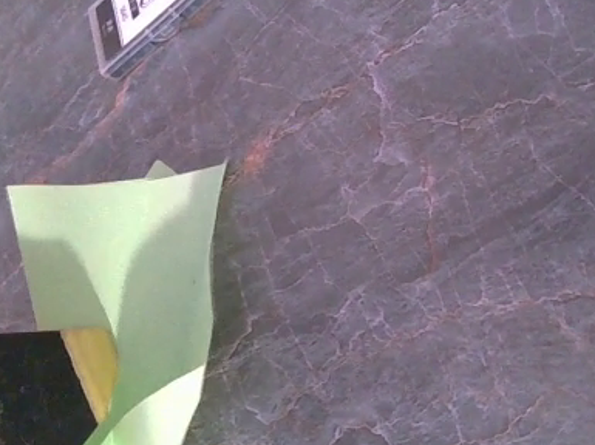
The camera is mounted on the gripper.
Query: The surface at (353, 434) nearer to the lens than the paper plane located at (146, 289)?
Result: Yep.
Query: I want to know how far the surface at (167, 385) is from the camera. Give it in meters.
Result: Around 0.250 m.
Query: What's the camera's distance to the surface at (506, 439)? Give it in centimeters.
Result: Around 17.1 cm.
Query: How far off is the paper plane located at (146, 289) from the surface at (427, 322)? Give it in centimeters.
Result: Around 13.3 cm.
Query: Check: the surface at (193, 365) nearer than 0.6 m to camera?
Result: Yep.
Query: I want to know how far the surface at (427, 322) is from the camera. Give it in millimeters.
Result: Around 198 mm.
